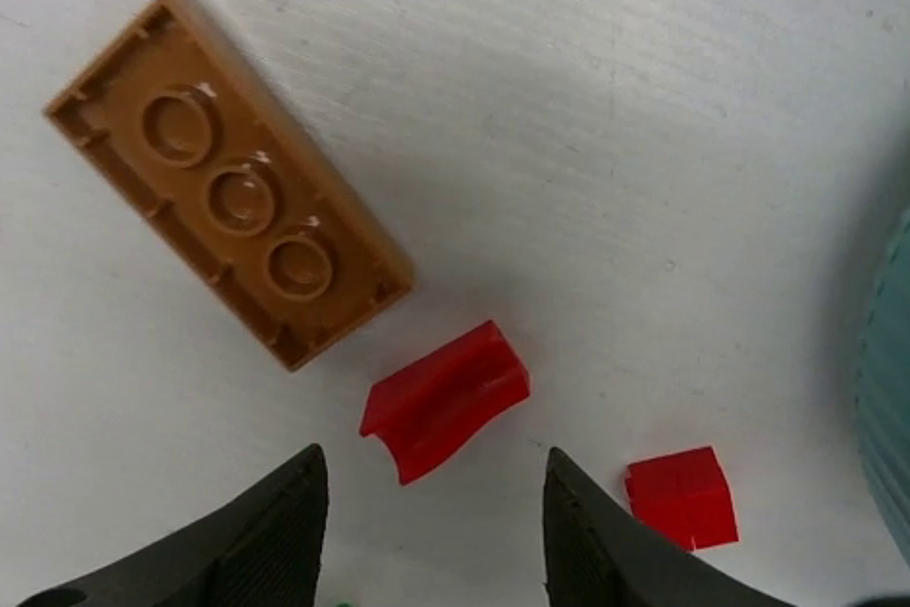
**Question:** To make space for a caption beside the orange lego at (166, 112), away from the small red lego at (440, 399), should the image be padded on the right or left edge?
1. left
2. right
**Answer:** 1.

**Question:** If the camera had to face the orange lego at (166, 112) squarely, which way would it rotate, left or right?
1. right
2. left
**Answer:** 2.

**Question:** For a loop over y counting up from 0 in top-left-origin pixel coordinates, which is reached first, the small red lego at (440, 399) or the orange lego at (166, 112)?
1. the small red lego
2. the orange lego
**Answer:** 2.

